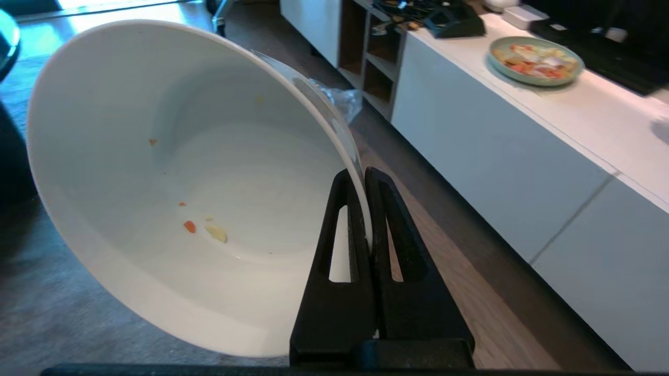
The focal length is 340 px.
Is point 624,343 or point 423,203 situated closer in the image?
point 624,343

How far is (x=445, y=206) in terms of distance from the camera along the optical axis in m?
0.997

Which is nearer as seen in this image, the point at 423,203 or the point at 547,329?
the point at 547,329

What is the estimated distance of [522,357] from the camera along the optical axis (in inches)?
28.67

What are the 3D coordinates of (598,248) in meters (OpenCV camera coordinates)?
(0.465, 0.102, 0.592)

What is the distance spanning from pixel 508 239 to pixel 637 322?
265 mm

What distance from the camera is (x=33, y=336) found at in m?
0.719

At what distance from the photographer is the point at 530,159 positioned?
657mm

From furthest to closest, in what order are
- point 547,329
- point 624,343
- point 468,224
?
point 468,224 > point 547,329 > point 624,343

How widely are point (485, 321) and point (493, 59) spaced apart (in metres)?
0.592

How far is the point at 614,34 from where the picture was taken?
2.586 feet

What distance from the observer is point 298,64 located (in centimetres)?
157.9

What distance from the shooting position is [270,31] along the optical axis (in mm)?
1796

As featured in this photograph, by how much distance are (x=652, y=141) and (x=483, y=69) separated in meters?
0.330

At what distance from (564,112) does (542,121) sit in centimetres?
6.6

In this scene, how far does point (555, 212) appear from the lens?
2.118ft

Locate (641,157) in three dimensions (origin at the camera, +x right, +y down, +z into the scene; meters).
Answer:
(0.513, -0.057, 0.560)
